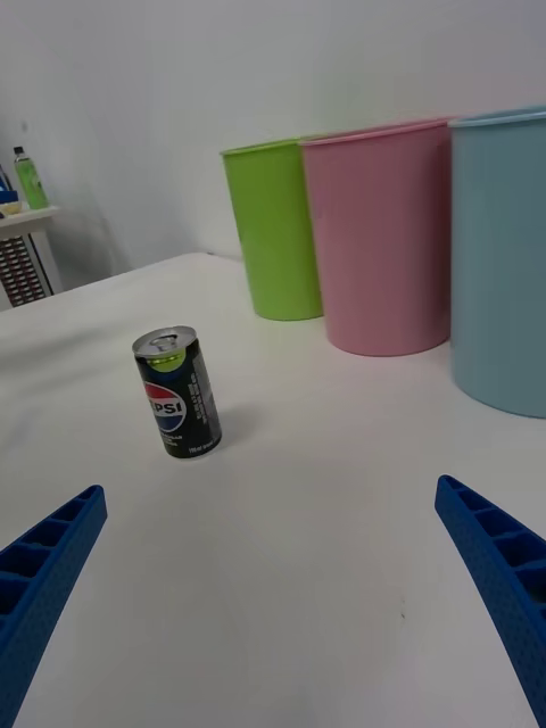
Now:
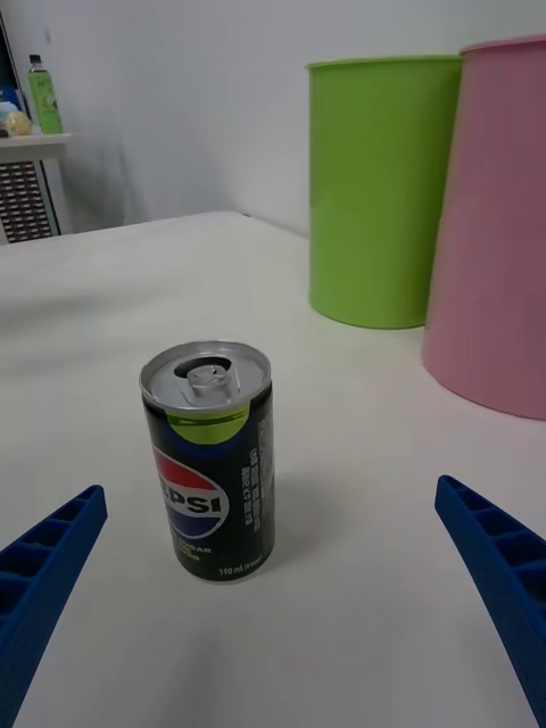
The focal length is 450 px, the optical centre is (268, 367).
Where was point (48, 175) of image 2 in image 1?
[37, 246]
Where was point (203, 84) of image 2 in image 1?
[159, 157]
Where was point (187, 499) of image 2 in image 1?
[163, 406]
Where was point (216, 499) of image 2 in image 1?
[178, 403]
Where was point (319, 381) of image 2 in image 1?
[255, 358]
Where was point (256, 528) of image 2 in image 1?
[204, 421]
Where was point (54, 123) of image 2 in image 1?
[40, 200]
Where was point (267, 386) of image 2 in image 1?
[194, 340]
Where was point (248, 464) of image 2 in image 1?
[191, 382]
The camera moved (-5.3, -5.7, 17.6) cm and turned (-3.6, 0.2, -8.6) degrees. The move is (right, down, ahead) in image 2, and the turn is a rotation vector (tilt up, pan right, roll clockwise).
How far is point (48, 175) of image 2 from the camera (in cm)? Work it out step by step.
Same point in image 1: (37, 246)
Lens distortion: small
Without the rotation = (37, 246) rotated by (3.6, -0.2, 8.6) degrees = (53, 181)
Disparity in y = 181 - 175 = 6 px, too small to triangulate
Depth ≈ 264.5 cm
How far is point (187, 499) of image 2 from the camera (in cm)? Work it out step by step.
Same point in image 1: (163, 406)
Lens distortion: small
Without the rotation = (163, 406) rotated by (3.6, -0.2, 8.6) degrees = (159, 362)
Disparity in y = 362 - 499 = -137 px
Pixels from centre = 362 - 367 = -5 px
Depth = (focal length * move down - pixels from centre * move ahead) / disparity = (450 * (-5.7) - (-5) * 17.6) / (-137) = (-2565 - (-88)) / (-137) = -2477 / (-137) = 18.1 cm
